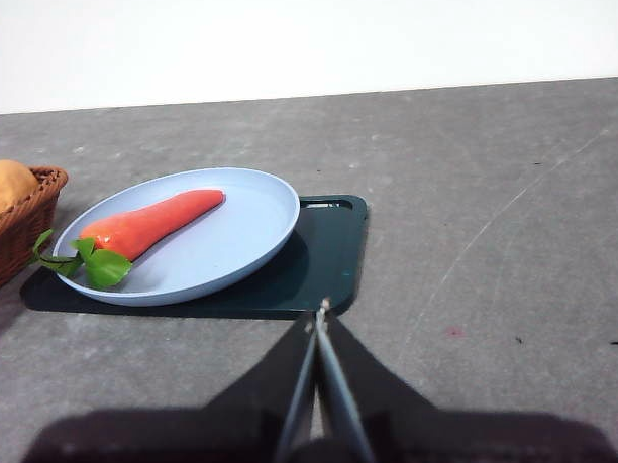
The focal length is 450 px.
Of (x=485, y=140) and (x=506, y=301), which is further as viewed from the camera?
(x=485, y=140)

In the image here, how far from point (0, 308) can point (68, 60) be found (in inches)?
23.02

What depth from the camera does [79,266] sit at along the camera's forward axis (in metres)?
0.348

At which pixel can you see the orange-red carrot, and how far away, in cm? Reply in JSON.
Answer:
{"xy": [148, 224], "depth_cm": 37.8}

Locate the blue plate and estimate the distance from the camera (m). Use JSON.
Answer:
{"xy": [248, 245], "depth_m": 0.378}

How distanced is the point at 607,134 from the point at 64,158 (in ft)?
2.211

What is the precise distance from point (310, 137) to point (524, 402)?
42.9 centimetres

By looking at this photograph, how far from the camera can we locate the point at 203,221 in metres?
0.422

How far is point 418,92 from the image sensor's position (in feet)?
2.292

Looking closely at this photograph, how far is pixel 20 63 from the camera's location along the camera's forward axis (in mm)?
811

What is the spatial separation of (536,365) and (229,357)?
0.184 meters

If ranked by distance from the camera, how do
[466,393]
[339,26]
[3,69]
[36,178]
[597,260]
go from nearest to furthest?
[466,393], [597,260], [36,178], [339,26], [3,69]

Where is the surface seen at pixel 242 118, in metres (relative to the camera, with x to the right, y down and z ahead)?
(-0.099, -0.171, 0.689)

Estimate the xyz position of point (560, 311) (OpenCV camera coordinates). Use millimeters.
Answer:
(161, 51, 289)

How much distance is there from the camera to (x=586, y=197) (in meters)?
0.394

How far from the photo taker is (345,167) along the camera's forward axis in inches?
19.97

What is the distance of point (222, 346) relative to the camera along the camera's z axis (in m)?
0.302

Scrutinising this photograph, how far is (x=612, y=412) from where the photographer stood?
22.9cm

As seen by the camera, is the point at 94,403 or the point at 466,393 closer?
the point at 466,393
